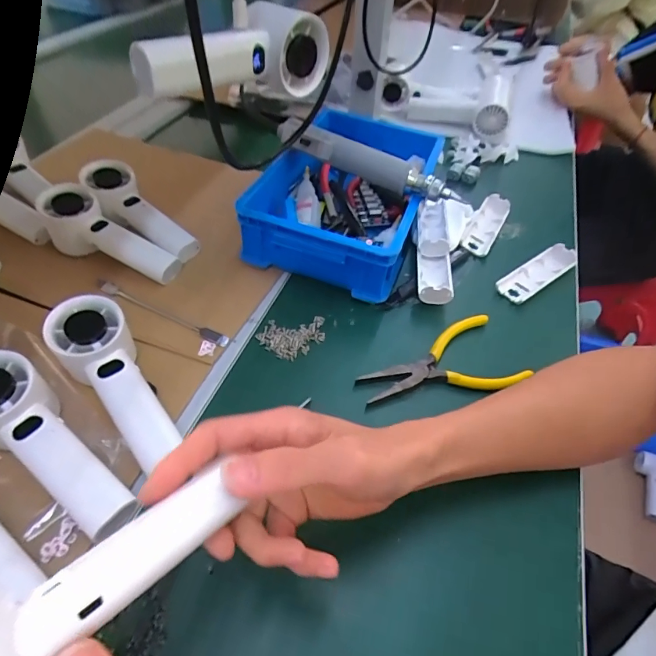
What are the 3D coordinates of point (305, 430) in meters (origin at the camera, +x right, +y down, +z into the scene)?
(-0.012, 0.055, 0.236)

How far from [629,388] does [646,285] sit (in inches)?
31.08

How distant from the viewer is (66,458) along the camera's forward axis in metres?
0.30

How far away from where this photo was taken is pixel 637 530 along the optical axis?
1002 mm

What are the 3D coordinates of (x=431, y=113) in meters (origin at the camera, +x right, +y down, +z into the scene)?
(0.166, -0.343, 0.704)

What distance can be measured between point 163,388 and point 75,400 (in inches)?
2.79

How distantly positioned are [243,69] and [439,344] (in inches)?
11.06

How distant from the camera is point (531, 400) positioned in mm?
302

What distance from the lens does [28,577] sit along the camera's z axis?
0.26m

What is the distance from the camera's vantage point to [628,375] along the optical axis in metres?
0.32

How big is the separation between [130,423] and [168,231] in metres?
0.24

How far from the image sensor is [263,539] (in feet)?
0.74

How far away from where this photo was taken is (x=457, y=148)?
664 millimetres

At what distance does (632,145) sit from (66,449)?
941mm

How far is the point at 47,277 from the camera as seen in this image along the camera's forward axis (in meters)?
0.47

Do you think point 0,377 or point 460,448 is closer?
point 460,448

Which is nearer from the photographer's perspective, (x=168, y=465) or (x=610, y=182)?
(x=168, y=465)

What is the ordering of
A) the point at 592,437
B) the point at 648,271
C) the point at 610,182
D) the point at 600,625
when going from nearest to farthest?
the point at 592,437 → the point at 600,625 → the point at 610,182 → the point at 648,271

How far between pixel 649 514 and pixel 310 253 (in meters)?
1.07

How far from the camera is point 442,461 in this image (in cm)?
27.1

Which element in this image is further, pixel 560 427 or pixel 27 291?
pixel 27 291

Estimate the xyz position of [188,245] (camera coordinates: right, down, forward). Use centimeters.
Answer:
(-15.1, -8.9, 47.4)

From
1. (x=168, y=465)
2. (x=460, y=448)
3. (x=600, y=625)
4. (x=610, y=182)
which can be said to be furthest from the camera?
(x=610, y=182)
